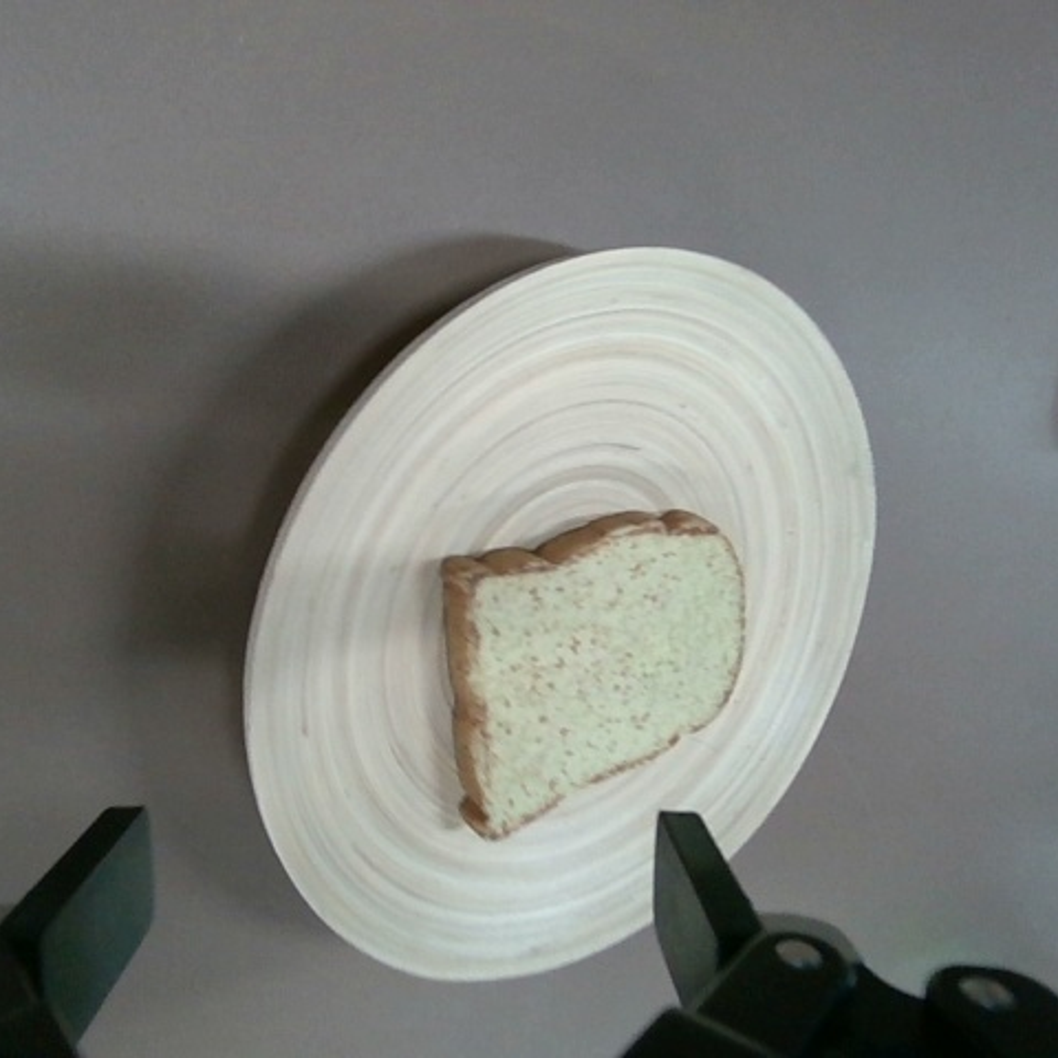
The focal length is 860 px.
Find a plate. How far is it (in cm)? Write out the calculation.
Location: (618, 380)
Endpoints: (383, 961), (731, 265)
Apparent span = √((731 - 383)² + (961 - 265)²) = 778 px
True span ≈ 30.3 cm
Distance from the camera = focal length · true span / apparent span = 860 · 30.3 / 778 = 33.5 cm
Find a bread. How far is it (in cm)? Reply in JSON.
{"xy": [594, 644], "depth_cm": 35.5}
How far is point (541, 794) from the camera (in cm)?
35.9
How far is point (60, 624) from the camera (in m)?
0.271
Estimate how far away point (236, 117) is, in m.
0.257
